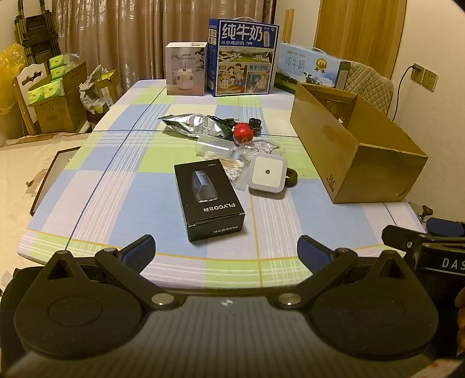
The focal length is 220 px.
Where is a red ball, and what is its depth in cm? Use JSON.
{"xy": [243, 134], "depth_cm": 46.5}
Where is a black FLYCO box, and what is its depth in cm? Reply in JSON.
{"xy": [209, 199], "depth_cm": 29.9}
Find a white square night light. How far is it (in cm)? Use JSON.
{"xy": [267, 172], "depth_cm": 36.4}
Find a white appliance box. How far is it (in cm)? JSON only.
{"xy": [185, 68], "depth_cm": 63.5}
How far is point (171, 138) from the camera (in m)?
0.50
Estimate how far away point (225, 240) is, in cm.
30.2
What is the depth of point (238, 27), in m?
0.56
